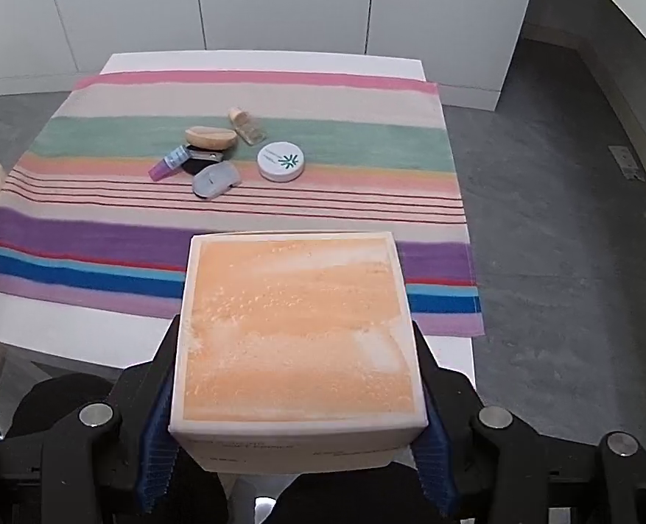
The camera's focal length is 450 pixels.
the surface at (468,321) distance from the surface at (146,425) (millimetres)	419
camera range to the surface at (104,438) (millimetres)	70
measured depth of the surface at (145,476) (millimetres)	68
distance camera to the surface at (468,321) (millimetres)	452
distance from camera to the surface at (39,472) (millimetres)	63
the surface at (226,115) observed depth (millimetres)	599
